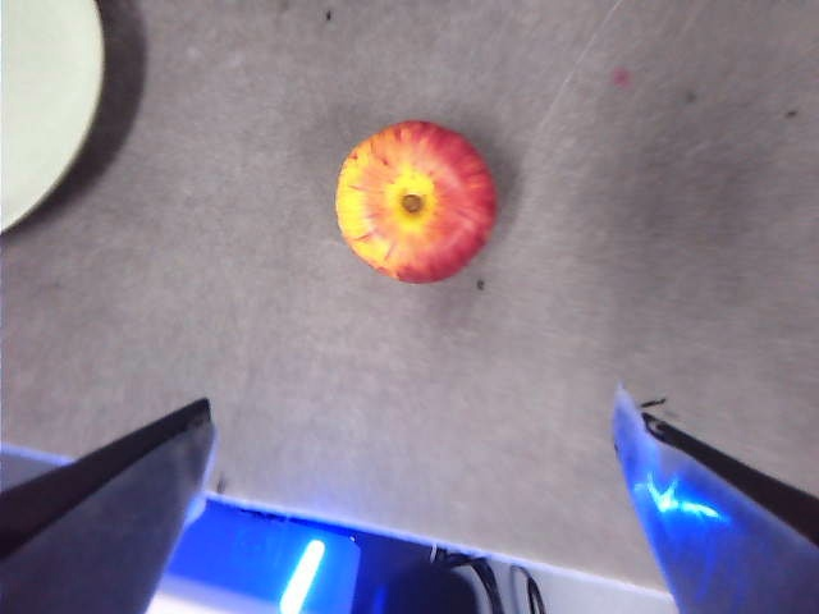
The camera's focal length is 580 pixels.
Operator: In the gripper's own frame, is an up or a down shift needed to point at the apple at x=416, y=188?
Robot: Up.
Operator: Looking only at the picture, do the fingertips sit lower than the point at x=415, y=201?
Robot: Yes.
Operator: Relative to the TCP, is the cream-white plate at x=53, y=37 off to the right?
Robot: No.
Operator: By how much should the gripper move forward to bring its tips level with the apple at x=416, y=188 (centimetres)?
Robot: 12.8 centimetres.
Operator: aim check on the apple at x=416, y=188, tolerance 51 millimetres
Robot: Yes.
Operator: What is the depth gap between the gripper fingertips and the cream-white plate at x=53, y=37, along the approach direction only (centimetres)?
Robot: 22.4 centimetres.
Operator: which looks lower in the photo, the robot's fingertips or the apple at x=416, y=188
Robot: The robot's fingertips.
